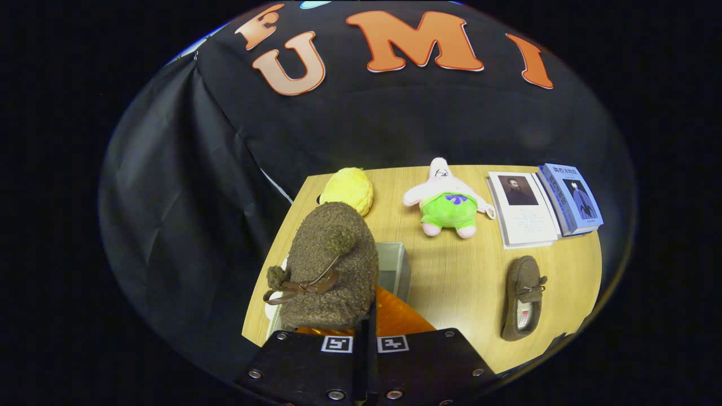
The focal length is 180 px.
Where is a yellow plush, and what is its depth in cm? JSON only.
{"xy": [350, 188], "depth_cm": 48.7}
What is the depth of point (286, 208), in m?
1.024
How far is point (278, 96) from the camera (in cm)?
54.2
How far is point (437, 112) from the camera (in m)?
0.486
